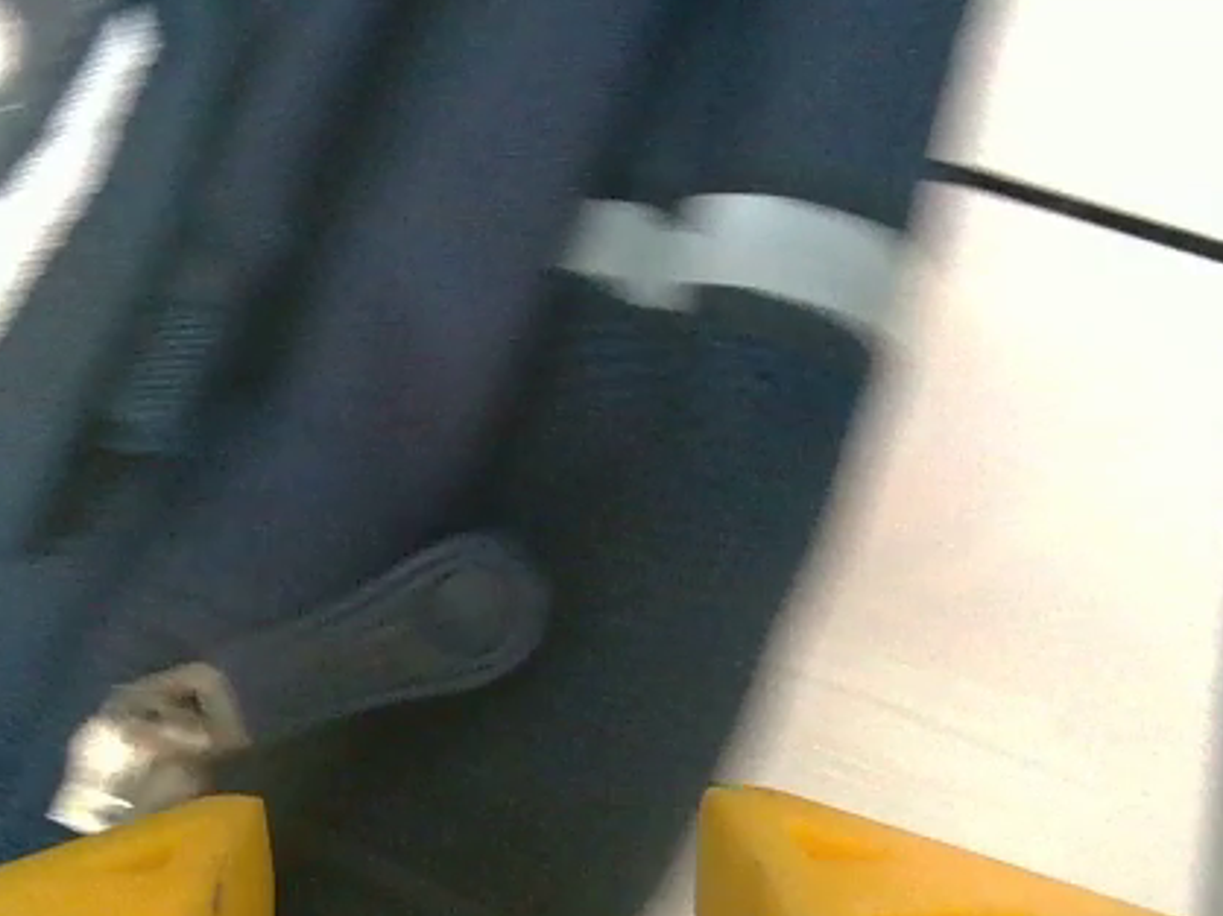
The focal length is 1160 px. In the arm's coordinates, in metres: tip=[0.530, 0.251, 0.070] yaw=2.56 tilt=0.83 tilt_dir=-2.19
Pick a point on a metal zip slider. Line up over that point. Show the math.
Metal zip slider: at (452, 618)
Where the gripper would land: (482, 856)
Error right in the image ~ -0.002 m
Error up in the image ~ 0.021 m
Image right, in the arm's axes = (cos(yaw), sin(yaw)) = (cos(2.56), sin(2.56)) = (-0.836, 0.549)
Image up, in the arm's axes = (-sin(yaw), cos(yaw)) = (-0.549, -0.836)
Move = error right * image right + error up * image up = -0.002 * (-0.836, 0.549) + 0.021 * (-0.549, -0.836) = (-0.010, -0.019) m
New position = tip + move = (0.530, 0.251) + (-0.010, -0.019) = (0.520, 0.232) m
Length of the move = sqrt((-0.010)**2 + (-0.019)**2) = 0.021 m
Lined up to begin with (within 0.02 m)? 0.021 >= 0.02, so no
